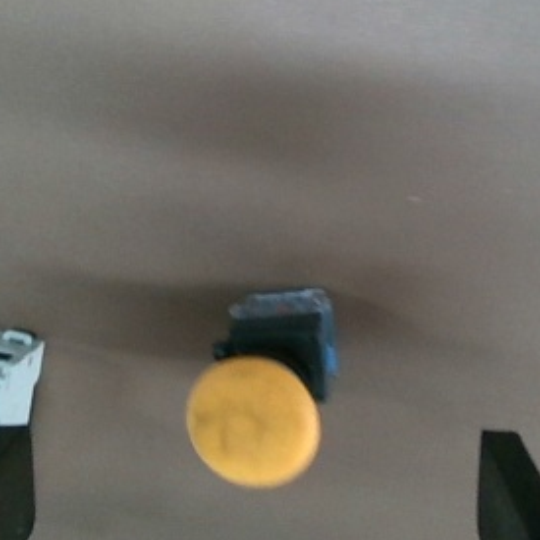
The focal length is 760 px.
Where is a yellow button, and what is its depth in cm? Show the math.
Pixel: (254, 421)
Opposite edges: (187, 421), (319, 421)
Size in pixels = 319 − 187 = 132 px
Physical size ≈ 3.9 cm
Distance from the camera = focal length × physical size ÷ size in pixels = 760 × 3.9 ÷ 132 = 22.5 cm
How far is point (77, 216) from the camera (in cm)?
29.0
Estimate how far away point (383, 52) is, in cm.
27.5
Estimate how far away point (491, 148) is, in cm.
28.0
